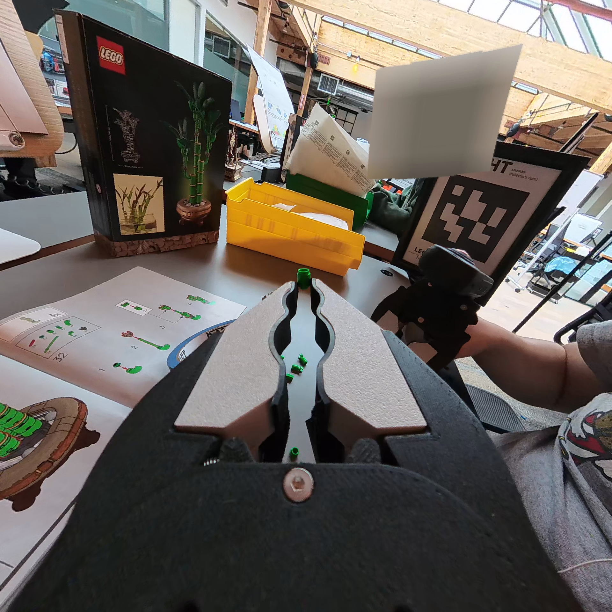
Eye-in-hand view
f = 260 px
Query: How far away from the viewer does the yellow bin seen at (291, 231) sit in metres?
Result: 0.51
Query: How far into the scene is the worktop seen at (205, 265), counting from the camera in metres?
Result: 0.45
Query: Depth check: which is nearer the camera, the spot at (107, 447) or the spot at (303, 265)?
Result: spot at (107, 447)
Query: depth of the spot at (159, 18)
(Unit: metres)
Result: 4.49
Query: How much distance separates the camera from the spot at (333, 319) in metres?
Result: 0.10
